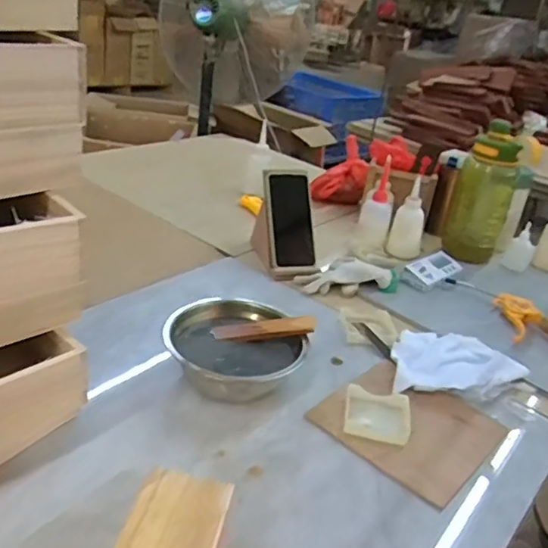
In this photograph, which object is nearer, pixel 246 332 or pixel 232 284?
pixel 246 332

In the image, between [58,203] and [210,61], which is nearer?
[58,203]

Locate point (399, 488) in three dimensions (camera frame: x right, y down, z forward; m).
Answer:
(0.132, 0.225, 0.610)

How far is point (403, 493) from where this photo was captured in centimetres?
60.5

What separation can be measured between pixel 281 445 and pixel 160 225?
51.2cm

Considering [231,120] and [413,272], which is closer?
[413,272]

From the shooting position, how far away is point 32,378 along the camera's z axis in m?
0.509

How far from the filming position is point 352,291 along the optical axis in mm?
984

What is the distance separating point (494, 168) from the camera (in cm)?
109.7

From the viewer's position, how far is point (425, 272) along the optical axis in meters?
1.037

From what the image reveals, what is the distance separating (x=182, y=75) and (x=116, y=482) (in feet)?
7.087

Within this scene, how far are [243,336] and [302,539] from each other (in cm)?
28.4

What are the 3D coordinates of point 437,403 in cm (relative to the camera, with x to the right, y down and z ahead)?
(20.8, 16.4, 73.8)

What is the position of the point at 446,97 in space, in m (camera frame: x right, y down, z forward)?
(0.683, -0.701, 2.306)

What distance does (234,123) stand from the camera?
110.48 inches

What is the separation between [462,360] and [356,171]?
25.86 inches

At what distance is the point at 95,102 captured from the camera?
2.649 m

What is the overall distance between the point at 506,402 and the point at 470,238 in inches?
19.15

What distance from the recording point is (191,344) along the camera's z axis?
0.736 meters

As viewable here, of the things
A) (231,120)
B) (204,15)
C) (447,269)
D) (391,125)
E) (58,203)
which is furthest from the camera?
(231,120)

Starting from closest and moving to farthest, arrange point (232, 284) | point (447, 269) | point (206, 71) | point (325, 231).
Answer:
point (232, 284), point (447, 269), point (325, 231), point (206, 71)

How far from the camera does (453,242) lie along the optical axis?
121.2cm

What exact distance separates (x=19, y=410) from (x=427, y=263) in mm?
765
